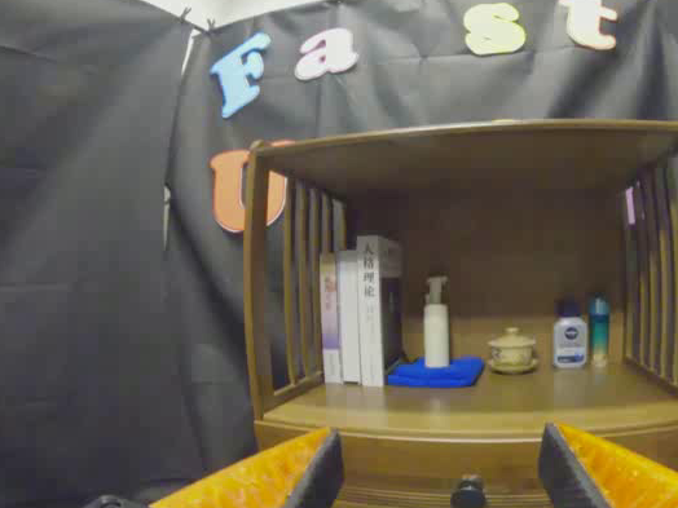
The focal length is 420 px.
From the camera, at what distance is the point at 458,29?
1.151 m

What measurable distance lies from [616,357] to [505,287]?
0.877 ft

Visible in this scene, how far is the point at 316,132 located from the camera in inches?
47.59

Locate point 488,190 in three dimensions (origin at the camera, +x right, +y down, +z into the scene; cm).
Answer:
(26.4, -13.4, 70.7)

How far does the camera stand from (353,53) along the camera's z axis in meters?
1.243

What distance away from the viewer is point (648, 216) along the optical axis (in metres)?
0.489

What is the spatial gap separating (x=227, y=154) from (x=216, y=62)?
0.507 metres

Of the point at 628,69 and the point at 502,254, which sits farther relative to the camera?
the point at 628,69

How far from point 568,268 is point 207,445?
126.2cm

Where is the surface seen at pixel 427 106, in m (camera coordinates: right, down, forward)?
(0.238, -0.498, 1.130)

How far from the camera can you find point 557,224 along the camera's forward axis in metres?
0.687

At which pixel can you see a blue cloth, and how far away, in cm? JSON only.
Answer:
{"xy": [437, 375], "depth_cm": 61.5}

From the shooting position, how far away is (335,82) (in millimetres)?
1219

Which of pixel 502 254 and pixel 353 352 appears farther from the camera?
pixel 502 254

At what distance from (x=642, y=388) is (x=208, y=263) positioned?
1.167 meters

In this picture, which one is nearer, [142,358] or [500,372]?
[500,372]

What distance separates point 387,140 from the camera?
1.595 feet

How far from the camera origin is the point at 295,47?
1.324m
